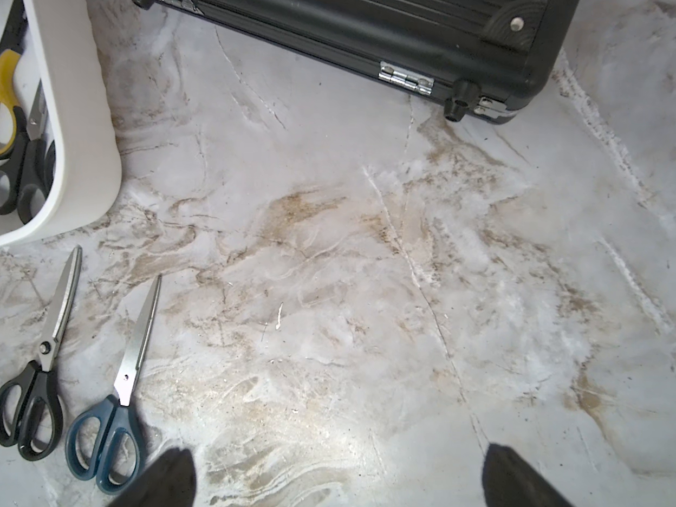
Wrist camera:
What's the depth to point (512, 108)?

roughly 202 mm

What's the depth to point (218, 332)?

roughly 280 mm

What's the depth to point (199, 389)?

roughly 285 mm

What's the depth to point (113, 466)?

roughly 302 mm

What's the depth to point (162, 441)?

roughly 293 mm

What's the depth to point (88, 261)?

roughly 296 mm

